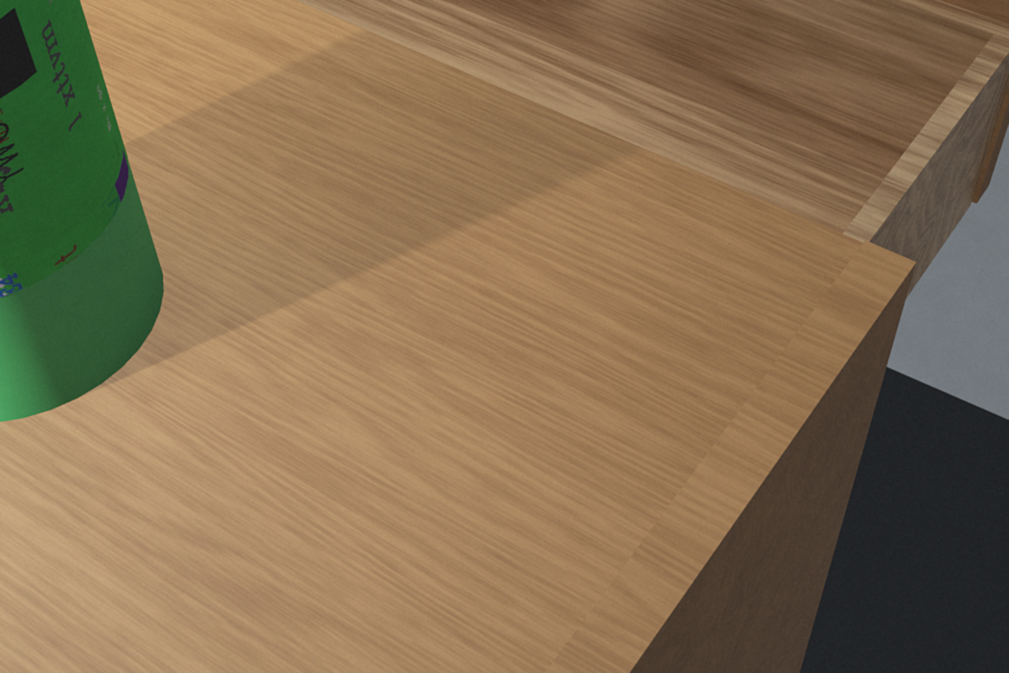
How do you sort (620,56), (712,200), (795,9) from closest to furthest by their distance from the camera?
(712,200), (795,9), (620,56)

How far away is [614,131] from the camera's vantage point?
569mm

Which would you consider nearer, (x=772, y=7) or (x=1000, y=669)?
(x=772, y=7)

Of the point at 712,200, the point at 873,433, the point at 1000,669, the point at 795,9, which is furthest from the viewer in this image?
the point at 873,433

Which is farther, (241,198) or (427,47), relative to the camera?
(427,47)

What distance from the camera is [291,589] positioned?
0.300m

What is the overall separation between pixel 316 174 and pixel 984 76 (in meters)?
0.228

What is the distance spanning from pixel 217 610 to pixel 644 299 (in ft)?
0.428

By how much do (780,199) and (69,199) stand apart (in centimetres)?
31.3

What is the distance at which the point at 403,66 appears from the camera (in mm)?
417

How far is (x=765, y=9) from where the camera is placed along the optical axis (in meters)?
0.527

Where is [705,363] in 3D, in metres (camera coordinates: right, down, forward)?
(0.049, 0.007, 0.338)

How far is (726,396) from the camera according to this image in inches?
13.04

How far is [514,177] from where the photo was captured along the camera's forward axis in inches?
15.10

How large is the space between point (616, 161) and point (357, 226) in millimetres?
74

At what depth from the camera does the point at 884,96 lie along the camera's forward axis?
521 millimetres

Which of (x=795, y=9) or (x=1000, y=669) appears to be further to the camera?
(x=1000, y=669)

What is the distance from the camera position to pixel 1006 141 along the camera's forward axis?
235.7 cm

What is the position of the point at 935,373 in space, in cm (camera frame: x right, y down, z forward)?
(62.8, 5.5, 203.0)

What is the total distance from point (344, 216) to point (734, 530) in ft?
0.450

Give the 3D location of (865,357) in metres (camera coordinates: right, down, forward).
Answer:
(0.092, 0.005, 0.355)

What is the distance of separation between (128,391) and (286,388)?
0.038 metres

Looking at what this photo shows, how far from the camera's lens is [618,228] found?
1.212 feet
